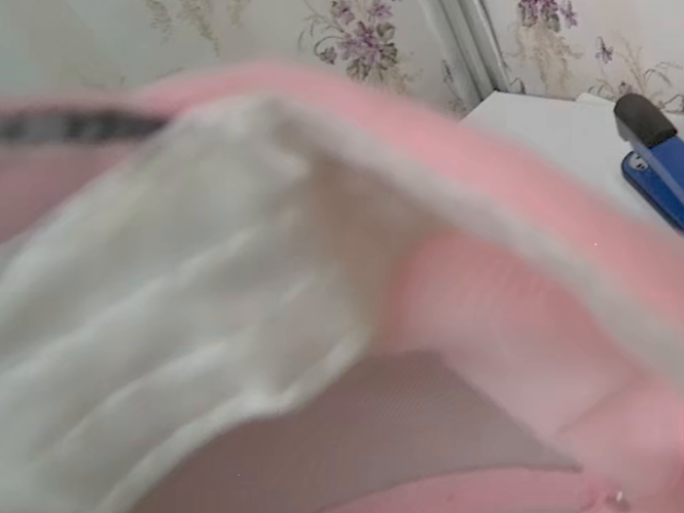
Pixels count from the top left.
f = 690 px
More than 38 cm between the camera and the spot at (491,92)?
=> Yes
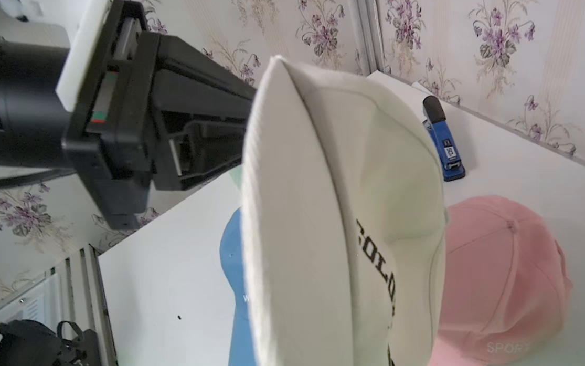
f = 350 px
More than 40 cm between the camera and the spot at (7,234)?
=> Yes
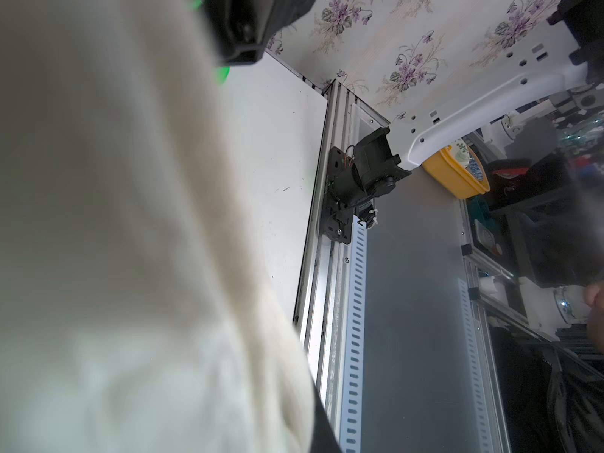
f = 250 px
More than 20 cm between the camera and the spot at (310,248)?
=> Yes
